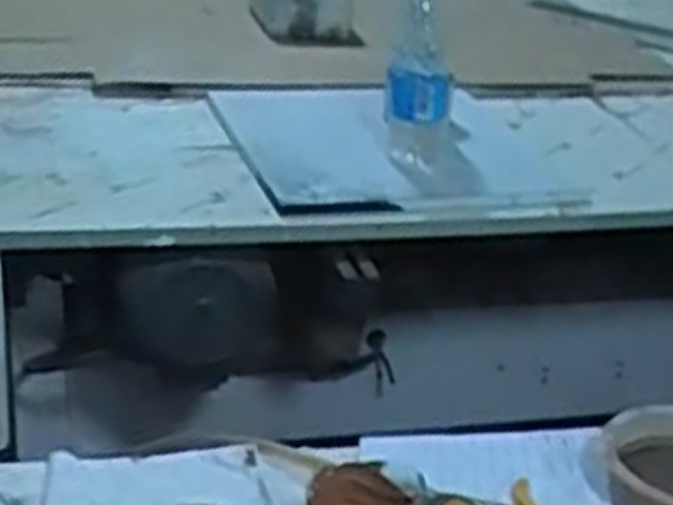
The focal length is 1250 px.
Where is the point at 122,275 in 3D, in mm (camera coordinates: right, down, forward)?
(-214, 23, 1249)

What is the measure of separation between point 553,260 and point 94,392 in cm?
67.9

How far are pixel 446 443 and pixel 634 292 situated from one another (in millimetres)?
1059

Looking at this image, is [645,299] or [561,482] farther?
[645,299]

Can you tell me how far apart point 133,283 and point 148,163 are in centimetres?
13.1

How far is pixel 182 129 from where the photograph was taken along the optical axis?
136.9 centimetres

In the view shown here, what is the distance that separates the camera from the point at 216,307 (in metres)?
1.318

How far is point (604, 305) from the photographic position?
1.901m

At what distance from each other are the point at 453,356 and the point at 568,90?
1.438 ft

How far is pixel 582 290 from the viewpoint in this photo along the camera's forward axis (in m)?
1.864

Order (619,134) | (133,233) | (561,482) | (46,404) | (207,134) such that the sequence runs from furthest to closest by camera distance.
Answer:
(46,404) → (619,134) → (207,134) → (133,233) → (561,482)

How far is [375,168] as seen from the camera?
4.350 feet

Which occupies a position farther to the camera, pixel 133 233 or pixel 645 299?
pixel 645 299

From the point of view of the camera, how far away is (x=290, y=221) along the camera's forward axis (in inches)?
48.78

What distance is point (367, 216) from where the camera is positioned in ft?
4.124

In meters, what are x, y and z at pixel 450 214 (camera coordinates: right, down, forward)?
(0.116, -0.039, 1.279)

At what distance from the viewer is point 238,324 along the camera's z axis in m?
1.361

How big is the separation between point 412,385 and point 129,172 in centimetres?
71.8

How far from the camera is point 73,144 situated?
4.339ft

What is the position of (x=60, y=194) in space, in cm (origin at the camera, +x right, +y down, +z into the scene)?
(-28.3, -6.0, 127.6)

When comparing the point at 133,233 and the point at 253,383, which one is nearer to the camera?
the point at 133,233

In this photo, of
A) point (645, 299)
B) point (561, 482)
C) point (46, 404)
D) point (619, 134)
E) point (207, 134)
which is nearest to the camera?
point (561, 482)

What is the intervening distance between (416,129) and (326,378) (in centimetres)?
57.8
